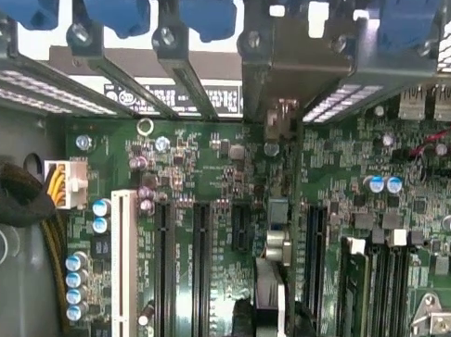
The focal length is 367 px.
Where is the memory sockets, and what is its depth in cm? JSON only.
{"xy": [378, 291], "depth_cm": 20.4}
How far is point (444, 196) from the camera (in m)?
0.201
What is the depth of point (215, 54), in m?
0.194
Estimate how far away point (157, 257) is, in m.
0.199
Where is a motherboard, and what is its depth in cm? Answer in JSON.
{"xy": [199, 160], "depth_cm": 19.7}
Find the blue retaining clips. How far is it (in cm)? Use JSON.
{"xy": [208, 3], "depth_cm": 7.4}
